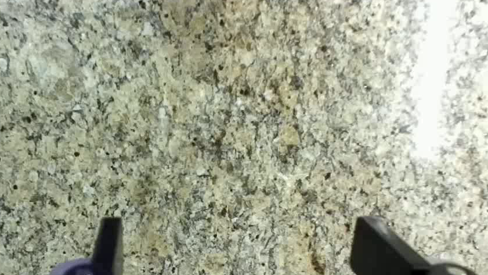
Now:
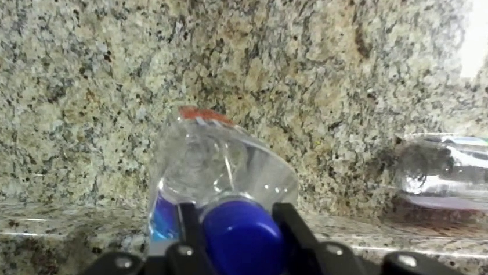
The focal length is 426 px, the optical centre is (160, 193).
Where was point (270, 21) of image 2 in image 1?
[242, 253]
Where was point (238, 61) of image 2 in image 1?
out of view
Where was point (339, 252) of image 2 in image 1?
on the gripper
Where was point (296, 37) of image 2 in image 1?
[264, 263]
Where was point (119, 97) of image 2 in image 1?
out of view
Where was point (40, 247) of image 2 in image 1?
out of view
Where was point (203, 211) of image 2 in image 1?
moved
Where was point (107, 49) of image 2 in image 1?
out of view
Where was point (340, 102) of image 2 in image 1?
out of view
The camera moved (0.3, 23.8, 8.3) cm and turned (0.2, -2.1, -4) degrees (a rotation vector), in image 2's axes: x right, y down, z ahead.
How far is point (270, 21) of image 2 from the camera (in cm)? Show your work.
Match in image 1: (242, 253)
Lens distortion: small
Without the rotation = (242, 253) rotated by (-0.2, 2.1, 4) degrees = (254, 261)
Disparity in y = 261 - 21 = 240 px
Pixels from centre = 261 - 193 = 68 px
Depth = (focal length · move down - pixels from centre · move ahead) / disparity = (426 · 23.8 - 68 · 8.3) / 240 = (10138.8 - 564.4) / 240 = 9574.4 / 240 = 39.9 cm
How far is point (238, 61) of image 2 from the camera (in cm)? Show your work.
Match in image 1: out of view, so can't triangulate
Estimated depth ≈ 40.5 cm
